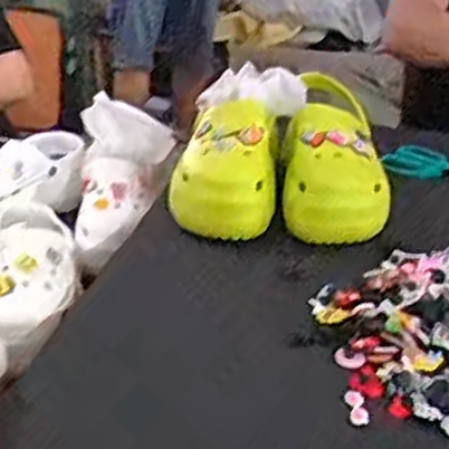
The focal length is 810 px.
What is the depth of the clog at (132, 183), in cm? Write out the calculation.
Edges: (106, 93), (95, 275)
Physical size ~ 23.9 cm
Apparent size = sqrt((106 - 95)**2 + (275 - 93)**2) = 182 px
Depth = focal length * physical size / apparent size = 810 * 23.9 / 182 = 106.4 cm
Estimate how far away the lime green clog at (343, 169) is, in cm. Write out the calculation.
Edges: (330, 76), (333, 245)
Physical size ~ 20.4 cm
Apparent size = sqrt((333 - 330)**2 + (245 - 76)**2) = 169 px
Depth = focal length * physical size / apparent size = 810 * 20.4 / 169 = 97.8 cm
